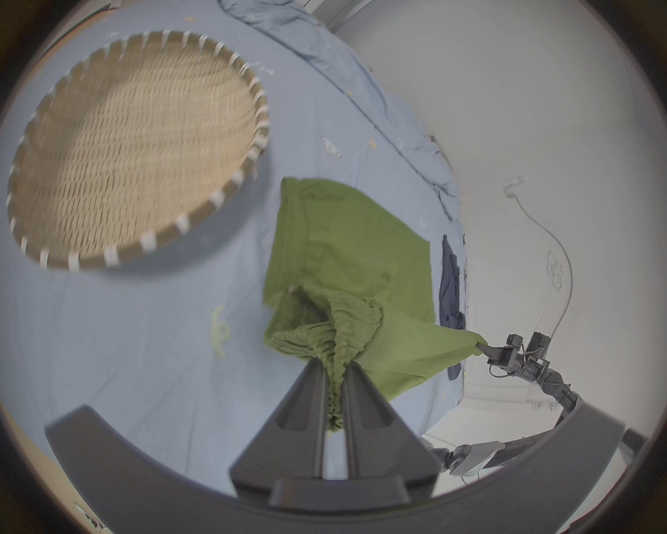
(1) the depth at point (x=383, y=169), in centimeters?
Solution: 43.4 centimeters
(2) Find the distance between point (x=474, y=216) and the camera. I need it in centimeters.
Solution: 106.6 centimeters
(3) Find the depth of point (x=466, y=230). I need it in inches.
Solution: 42.8 inches
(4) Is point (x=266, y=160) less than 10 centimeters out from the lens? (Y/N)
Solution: N
